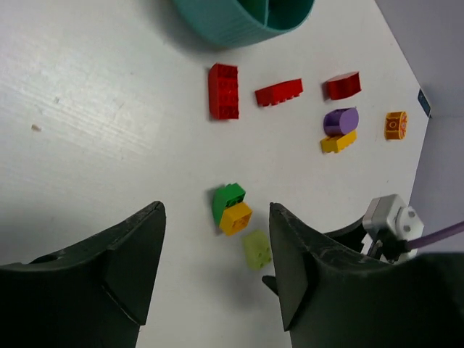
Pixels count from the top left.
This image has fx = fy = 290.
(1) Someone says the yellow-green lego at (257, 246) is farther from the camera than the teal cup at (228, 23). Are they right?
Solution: yes
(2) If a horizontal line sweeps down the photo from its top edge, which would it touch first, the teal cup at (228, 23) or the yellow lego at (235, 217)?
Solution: the teal cup
